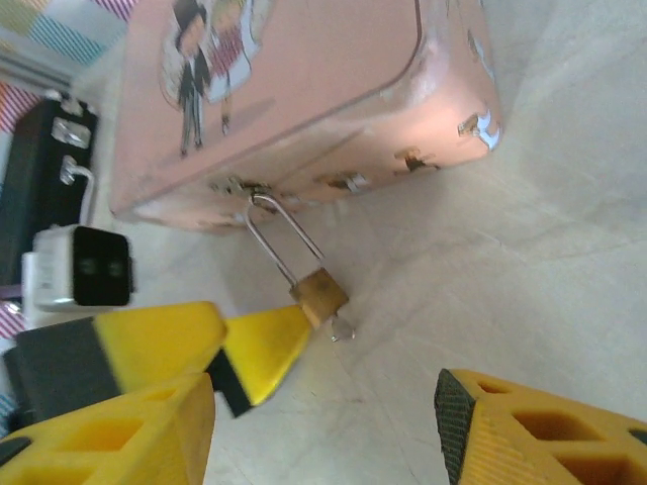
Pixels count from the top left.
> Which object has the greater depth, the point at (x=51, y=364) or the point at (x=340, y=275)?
point at (x=340, y=275)
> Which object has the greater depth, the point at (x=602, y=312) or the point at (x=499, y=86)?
point at (x=499, y=86)
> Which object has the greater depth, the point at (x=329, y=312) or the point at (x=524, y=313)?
point at (x=329, y=312)
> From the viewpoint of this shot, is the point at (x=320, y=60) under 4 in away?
No.
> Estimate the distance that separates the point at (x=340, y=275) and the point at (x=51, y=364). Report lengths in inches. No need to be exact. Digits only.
6
